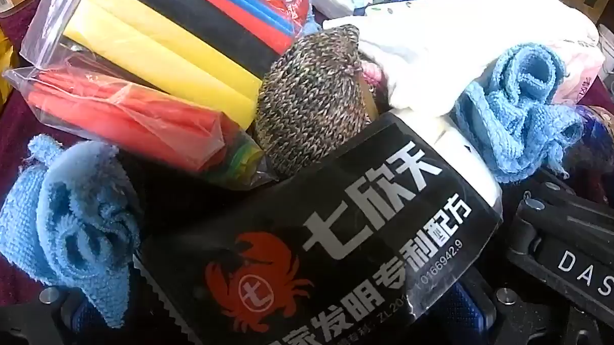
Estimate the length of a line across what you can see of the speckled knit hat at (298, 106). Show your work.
Physical span ≈ 4.1 cm
Edges: (256, 133), (360, 67)
Span in the image = √((360 − 256)² + (133 − 67)²) = 123 px
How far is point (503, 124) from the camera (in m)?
0.087
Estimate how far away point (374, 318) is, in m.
0.063
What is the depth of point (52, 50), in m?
0.082
